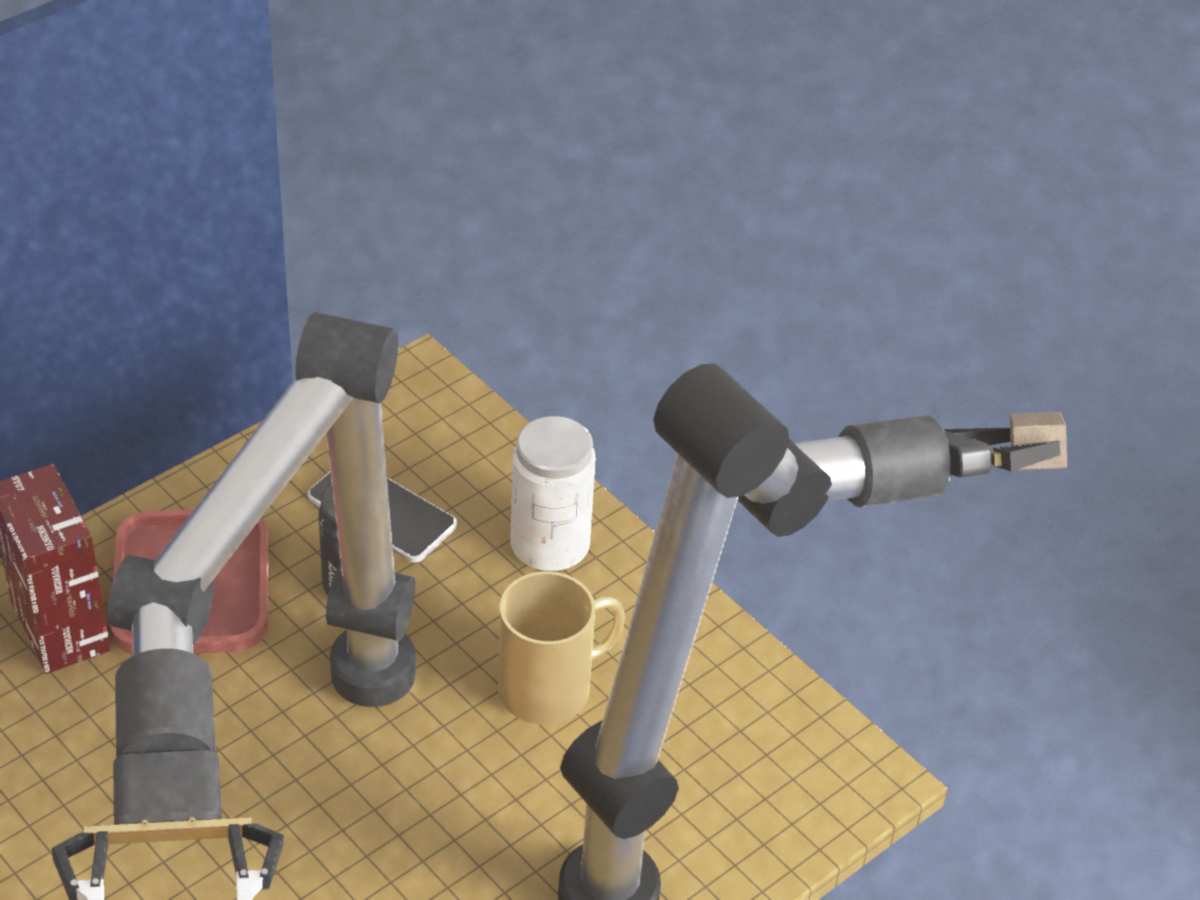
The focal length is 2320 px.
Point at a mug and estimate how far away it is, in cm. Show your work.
Location: (546, 666)
Edge pixels: (511, 713), (578, 581)
Apparent size = √((578 - 511)² + (713 - 581)²) = 148 px
Physical size ≈ 13.6 cm
Distance from the camera = focal length × physical size / apparent size = 2320 × 13.6 / 148 = 213.2 cm
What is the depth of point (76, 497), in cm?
268.3
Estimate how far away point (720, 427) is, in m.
1.59
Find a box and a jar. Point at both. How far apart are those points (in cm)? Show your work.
Box: at (1040, 432), depth ≈ 191.3 cm
Jar: at (552, 493), depth ≈ 215.4 cm
Offset in the image plane ≈ 41.0 cm
Depth offset = 215.4 - 191.3 = 24.1 cm
Distance = √(offset in the image plane² + depth offset²) = √(41.0² + 24.1²) = 47.6 cm
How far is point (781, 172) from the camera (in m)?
3.68
